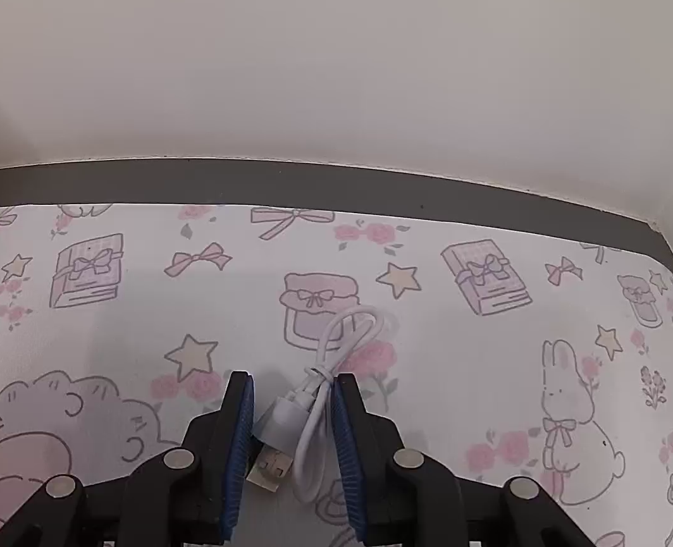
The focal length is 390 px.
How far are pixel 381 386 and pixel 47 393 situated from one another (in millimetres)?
127

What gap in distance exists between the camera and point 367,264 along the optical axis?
0.17 metres

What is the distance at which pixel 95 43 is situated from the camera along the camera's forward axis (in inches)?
6.17

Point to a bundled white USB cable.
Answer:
(350, 336)

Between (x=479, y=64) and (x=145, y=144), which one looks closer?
(x=479, y=64)

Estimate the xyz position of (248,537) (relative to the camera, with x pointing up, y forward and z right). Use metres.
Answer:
(-0.079, 0.095, -0.024)

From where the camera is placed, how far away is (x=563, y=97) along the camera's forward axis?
0.18 m

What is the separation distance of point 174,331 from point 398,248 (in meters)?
0.10

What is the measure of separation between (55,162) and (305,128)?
17.7 cm

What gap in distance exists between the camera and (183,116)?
0.653 ft

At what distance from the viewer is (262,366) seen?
0.441ft

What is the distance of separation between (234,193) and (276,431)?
5.03 inches

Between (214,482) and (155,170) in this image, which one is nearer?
(214,482)

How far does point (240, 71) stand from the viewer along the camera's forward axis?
180 mm

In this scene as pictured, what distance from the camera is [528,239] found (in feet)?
0.65

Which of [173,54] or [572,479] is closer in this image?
[572,479]

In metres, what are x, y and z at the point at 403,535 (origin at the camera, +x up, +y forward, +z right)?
(-0.053, 0.066, 0.016)

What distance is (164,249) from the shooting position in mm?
167
